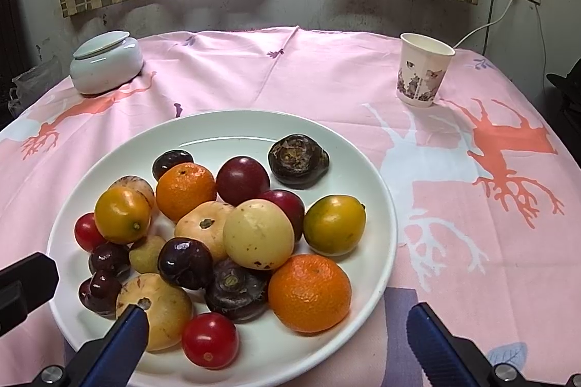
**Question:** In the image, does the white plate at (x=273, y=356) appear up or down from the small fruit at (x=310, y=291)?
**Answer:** Down

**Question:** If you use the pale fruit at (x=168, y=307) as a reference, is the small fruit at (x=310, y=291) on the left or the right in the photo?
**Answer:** Right

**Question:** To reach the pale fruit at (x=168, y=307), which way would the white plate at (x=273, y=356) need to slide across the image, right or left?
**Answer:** Left

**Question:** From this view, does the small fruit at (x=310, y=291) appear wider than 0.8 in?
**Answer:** Yes

